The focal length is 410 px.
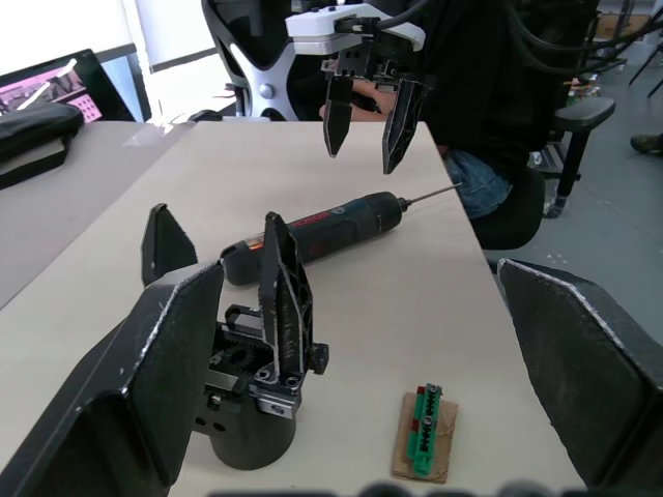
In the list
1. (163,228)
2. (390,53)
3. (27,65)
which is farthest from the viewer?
(27,65)

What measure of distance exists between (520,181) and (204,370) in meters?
1.134

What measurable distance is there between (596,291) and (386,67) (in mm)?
299

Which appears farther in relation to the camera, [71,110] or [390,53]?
[71,110]

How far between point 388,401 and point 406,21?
263mm

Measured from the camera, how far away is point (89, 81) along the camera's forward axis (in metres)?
1.019

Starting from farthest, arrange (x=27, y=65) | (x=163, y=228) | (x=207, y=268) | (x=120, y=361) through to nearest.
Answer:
(x=27, y=65) → (x=163, y=228) → (x=207, y=268) → (x=120, y=361)

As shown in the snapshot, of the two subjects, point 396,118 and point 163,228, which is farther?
point 396,118

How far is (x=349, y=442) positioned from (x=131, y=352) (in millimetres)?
189

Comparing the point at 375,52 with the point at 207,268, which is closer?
the point at 207,268

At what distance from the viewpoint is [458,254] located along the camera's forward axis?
0.369 metres

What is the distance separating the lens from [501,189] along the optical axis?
1002 mm

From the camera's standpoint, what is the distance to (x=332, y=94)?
36.8 cm

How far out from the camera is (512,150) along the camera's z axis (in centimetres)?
98.0

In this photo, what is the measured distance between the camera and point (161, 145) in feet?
2.057

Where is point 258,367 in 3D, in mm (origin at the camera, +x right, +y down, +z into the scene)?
(-34, 60, 195)

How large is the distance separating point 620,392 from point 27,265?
44.6 centimetres

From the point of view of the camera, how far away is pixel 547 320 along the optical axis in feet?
0.265

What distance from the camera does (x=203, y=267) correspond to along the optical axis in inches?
3.50

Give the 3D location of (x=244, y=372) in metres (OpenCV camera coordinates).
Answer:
(-0.039, 0.061, 0.191)

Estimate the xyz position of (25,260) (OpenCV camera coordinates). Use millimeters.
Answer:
(-282, 19, 379)

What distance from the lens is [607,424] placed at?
2.56 inches

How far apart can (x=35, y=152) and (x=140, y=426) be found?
685 millimetres
